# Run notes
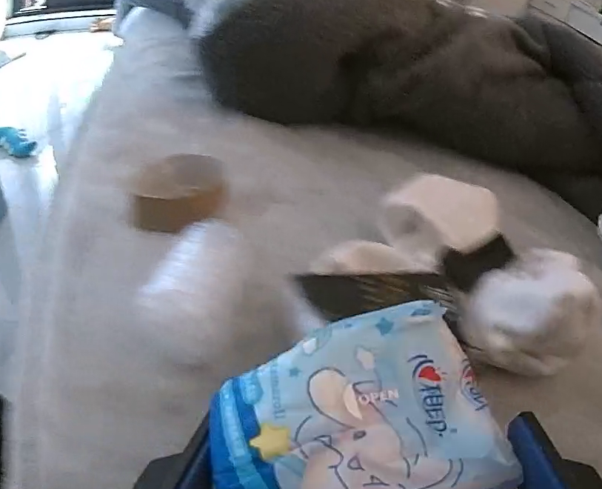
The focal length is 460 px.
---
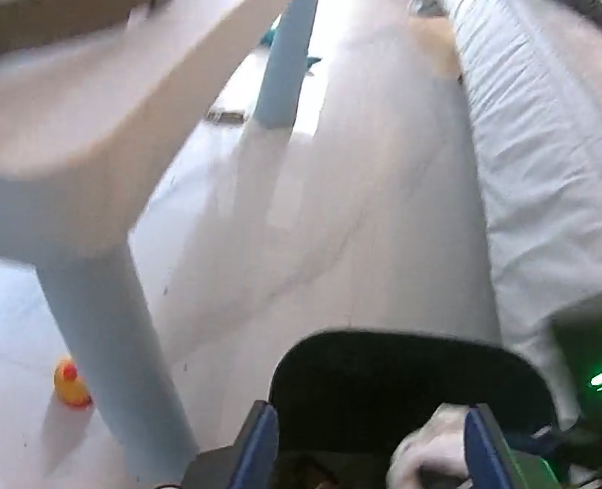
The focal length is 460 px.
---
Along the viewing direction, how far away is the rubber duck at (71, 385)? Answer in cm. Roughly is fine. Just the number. 48
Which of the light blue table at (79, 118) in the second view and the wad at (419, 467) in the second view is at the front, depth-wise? light blue table
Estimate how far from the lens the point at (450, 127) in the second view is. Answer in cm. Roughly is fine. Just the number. 100
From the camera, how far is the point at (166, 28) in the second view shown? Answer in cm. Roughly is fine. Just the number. 18
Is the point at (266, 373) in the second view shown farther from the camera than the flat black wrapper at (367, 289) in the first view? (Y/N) Y
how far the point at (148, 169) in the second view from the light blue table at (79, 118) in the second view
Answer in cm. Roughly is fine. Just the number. 4
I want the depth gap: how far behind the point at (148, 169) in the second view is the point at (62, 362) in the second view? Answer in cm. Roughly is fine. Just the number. 34
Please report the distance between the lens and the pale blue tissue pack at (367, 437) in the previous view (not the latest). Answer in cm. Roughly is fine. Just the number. 9
